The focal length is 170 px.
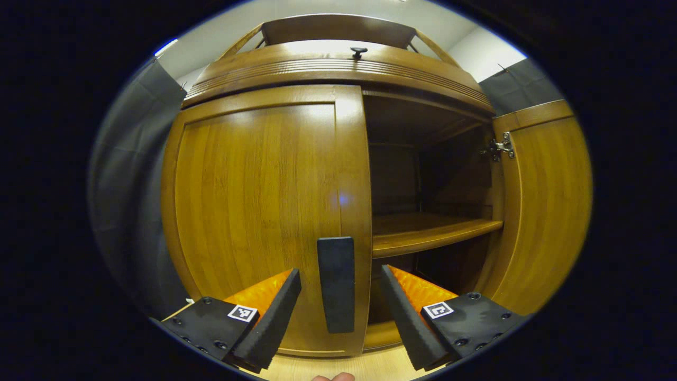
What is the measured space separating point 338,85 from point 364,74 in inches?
1.80

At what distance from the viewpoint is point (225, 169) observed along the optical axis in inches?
6.14

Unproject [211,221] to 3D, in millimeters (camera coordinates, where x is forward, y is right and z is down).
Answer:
(152, -143, 36)

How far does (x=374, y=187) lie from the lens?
0.547m

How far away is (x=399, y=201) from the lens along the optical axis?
0.555m

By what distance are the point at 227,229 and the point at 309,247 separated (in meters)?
0.094

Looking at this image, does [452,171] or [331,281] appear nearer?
[331,281]

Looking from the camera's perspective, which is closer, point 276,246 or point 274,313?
point 274,313

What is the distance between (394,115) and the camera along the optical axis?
0.851 feet

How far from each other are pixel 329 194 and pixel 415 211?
477 millimetres

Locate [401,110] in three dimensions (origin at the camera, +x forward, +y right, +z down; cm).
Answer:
(23.6, 10.8, -15.7)

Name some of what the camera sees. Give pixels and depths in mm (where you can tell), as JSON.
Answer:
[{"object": "wooden shoe cabinet", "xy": [333, 63]}, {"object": "wooden shelf", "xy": [428, 230]}, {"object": "dark vertical handle", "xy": [335, 283], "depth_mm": 125}]

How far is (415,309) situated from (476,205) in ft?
1.091

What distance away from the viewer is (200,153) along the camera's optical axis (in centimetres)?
15.1

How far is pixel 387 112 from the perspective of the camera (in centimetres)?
25.1

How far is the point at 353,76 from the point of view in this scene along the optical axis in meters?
0.174

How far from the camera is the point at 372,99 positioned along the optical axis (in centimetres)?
20.5

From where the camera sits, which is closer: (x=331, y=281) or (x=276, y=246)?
(x=331, y=281)
